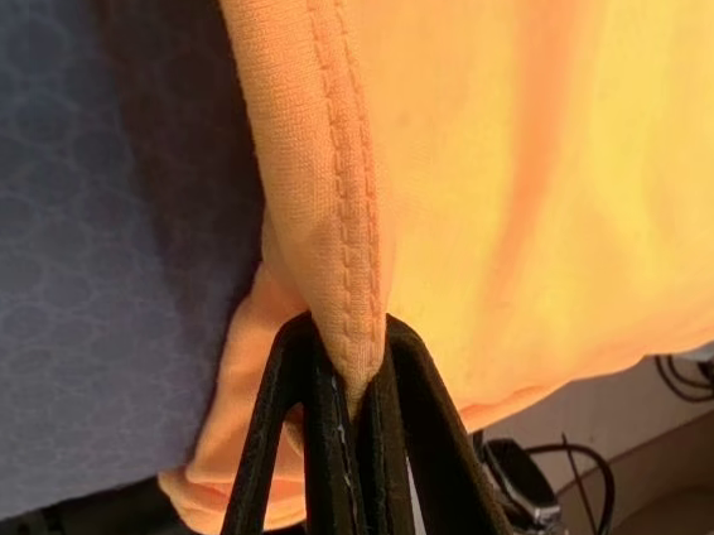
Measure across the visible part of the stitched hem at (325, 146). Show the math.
Actual span ≈ 1.4 cm
Edge pixels: (257, 159), (371, 138)
Apparent span = √((371 − 257)² + (159 − 138)²) = 116 px
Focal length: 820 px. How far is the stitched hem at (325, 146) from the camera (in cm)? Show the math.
Distance from the camera = focal length × actual span / apparent span = 820 × 1.4 / 116 = 9.9 cm
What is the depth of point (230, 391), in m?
0.148
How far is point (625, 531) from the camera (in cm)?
118.7
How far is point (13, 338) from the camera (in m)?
0.121
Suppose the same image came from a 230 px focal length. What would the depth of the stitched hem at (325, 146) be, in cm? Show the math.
Distance from the camera = focal length × actual span / apparent span = 230 × 1.4 / 116 = 2.8 cm
